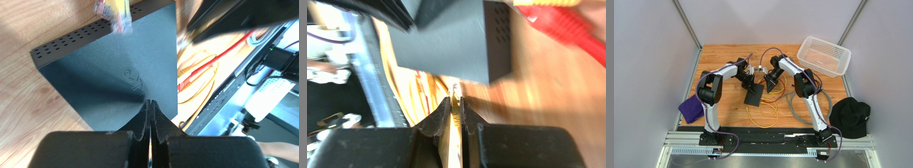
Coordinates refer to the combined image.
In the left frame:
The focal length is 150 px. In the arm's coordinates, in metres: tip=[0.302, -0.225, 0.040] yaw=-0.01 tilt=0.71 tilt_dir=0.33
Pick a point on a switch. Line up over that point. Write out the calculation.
Switch: at (116, 70)
Going straight down, the gripper lands at: (132, 88)
Gap right in the image ≈ -0.028 m
Gap up in the image ≈ 0.048 m
Image right, in the arm's axes = (cos(yaw), sin(yaw)) = (cos(-0.01), sin(-0.01)) = (1.000, -0.010)
Image up, in the arm's axes = (-sin(yaw), cos(yaw)) = (0.010, 1.000)
Move = gap right * image right + gap up * image up = -0.028 * (1.000, -0.010) + 0.048 * (0.010, 1.000) = (-0.028, 0.048) m
New position = tip + move = (0.302, -0.225) + (-0.028, 0.048) = (0.274, -0.177) m
Distance to move = sqrt((-0.028)^2 + 0.048^2) = 0.056 m
Lined up to begin with (within 0.02 m)? 0.056 >= 0.02, so no
